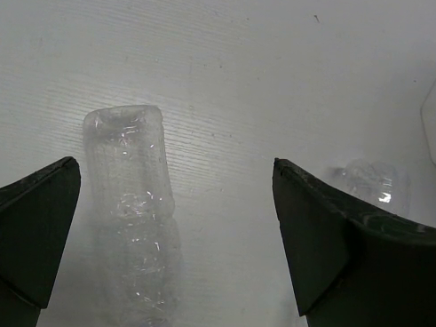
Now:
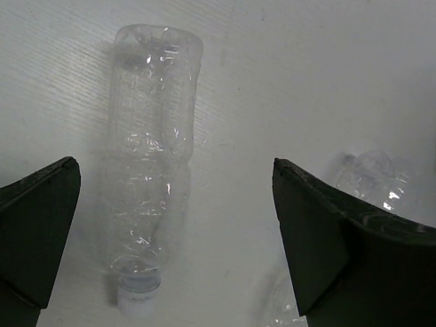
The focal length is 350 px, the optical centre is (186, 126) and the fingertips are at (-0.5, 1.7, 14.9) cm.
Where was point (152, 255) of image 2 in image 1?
[156, 310]
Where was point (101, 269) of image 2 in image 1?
out of view
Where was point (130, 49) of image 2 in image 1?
[101, 127]
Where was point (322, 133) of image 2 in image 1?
[305, 154]
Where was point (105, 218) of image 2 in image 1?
[109, 284]
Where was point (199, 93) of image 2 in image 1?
[176, 149]
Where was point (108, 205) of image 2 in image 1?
[109, 272]
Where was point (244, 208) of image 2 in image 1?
[244, 244]
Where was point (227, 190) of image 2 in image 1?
[222, 231]
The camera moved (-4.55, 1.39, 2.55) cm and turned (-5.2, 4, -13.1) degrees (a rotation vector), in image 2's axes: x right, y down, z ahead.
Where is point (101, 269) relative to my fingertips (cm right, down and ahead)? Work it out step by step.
Match in image 1: out of view, so can't triangulate
Depth ≈ 27.7 cm
Right of the camera = (x - centre x) · depth / focal length = (101 - 186) · 27.7 / 350 = -6.7 cm
Down from the camera = (y - centre y) · depth / focal length = (269 - 126) · 27.7 / 350 = 11.3 cm
From the fingertips = (right, down, depth) - fingertips = (-6.7, 11.3, 27.7) - (-0.5, 1.7, 14.9) = (-6.2, 9.6, 12.8) cm
Between the fingers? no
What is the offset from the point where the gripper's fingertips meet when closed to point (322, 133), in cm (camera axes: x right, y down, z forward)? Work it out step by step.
Match in image 1: (305, 154)
Lens distortion: small
Corrected for the turn = (305, 154) rotated by (5.2, -4, 13.1) degrees = (272, 145)
Disparity in x = 272 - 322 = -50 px
Pixels from centre = 272 - 186 = 86 px
Depth = (focal length · move right - pixels from centre · move ahead) / disparity = (350 · (-4.55) - 86 · 2.55) / (-50) = (-1592.5 - 219.3) / (-50) = -1811.8 / (-50) = 36.2 cm
Right of the camera = (x - centre x) · depth / focal length = (322 - 186) · 36.2 / 350 = 14.1 cm
Down from the camera = (y - centre y) · depth / focal length = (133 - 126) · 36.2 / 350 = 0.7 cm
From the fingertips = (right, down, depth) - fingertips = (14.1, 0.7, 36.2) - (-0.5, 1.7, 14.9) = (14.6, -1.0, 21.3) cm
Between the fingers? no
